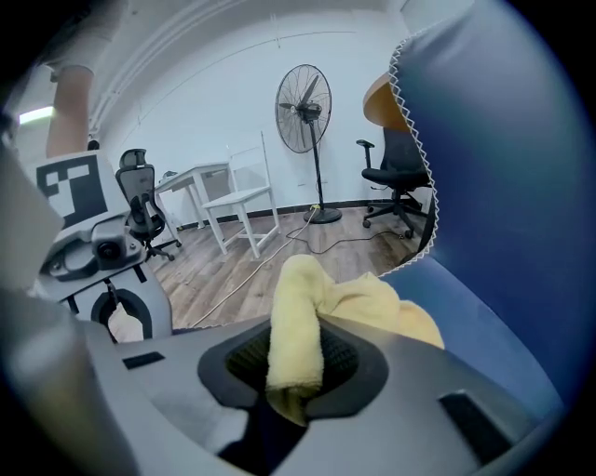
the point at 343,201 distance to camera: 1.56 m
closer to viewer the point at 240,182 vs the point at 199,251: the point at 199,251
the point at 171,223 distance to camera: 1.39 m
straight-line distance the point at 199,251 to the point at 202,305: 0.76 m
